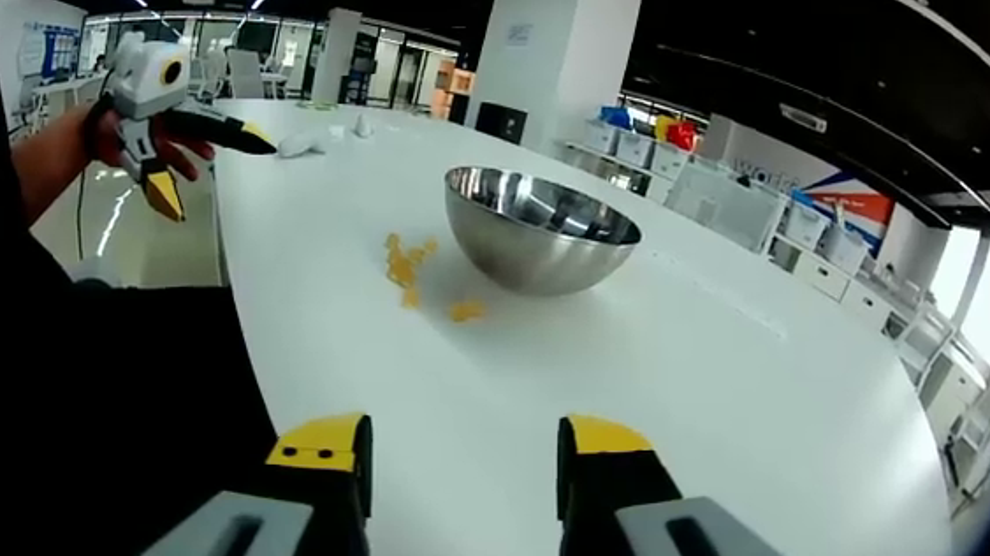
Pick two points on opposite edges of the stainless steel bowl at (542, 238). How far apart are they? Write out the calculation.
Real span ≈ 15.8 cm
Edge pixels: (447, 212), (622, 262)
Span in the image = √((622 − 447)² + (262 − 212)²) = 182 px
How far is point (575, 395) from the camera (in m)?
0.240
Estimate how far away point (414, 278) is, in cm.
34.2
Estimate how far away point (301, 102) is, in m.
1.532
